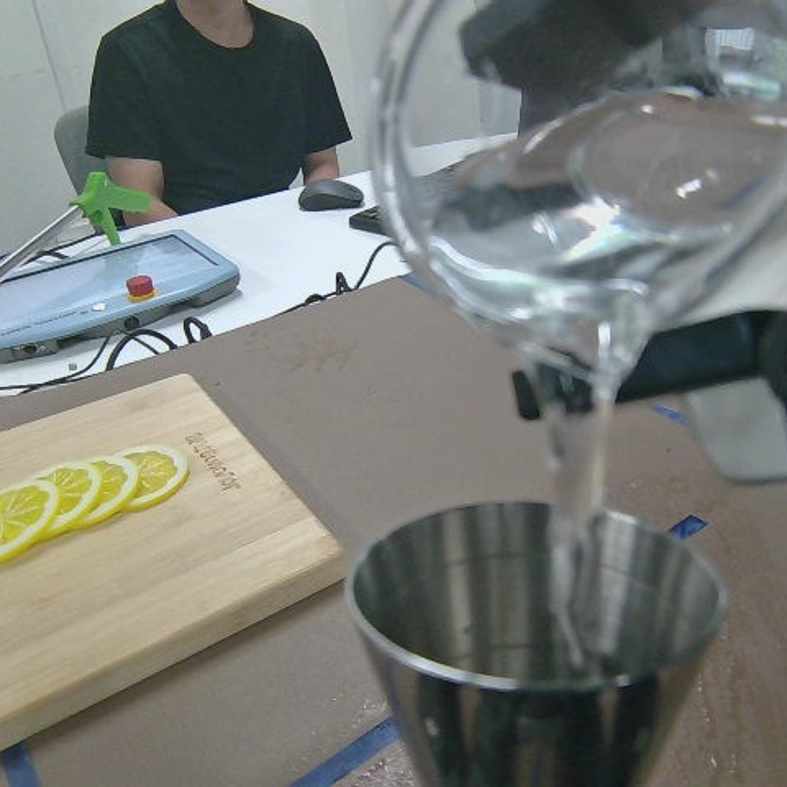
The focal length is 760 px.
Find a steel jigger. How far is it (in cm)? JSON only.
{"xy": [538, 655], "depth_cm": 20.5}
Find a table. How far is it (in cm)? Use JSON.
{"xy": [294, 250], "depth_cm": 109.1}
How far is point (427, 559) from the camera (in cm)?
21.4
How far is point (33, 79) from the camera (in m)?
2.099
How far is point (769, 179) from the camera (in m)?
0.086
